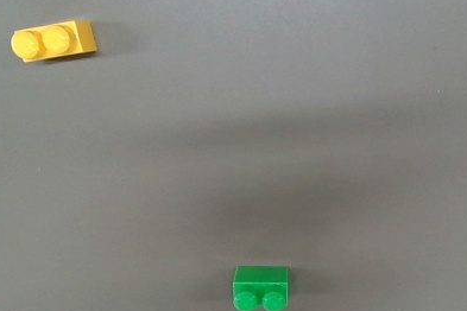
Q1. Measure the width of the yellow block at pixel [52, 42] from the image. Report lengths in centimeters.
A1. 3.3 cm

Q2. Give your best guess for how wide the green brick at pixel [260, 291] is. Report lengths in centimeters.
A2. 6.3 cm

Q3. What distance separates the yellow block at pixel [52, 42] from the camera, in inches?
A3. 17.7 in

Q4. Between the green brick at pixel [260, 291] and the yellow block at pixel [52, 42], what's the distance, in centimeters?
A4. 33.8 cm

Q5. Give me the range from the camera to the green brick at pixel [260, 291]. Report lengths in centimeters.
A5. 51.5 cm

